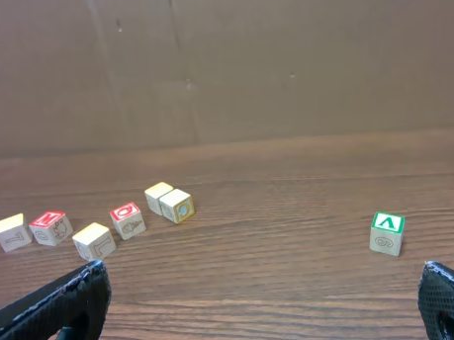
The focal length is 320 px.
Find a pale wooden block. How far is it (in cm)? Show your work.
Position in the image: (13, 234)
Edge pixels: (7, 219), (18, 247)
Span in the image = √((18 − 7)² + (247 − 219)²) = 30 px
Real span ≈ 3.9 cm
Distance from the camera = focal length × real span / span in the image = 320 × 3.9 / 30 = 41.6 cm
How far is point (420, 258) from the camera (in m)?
0.32
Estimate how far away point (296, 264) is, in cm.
33.4
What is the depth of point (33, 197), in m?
0.52
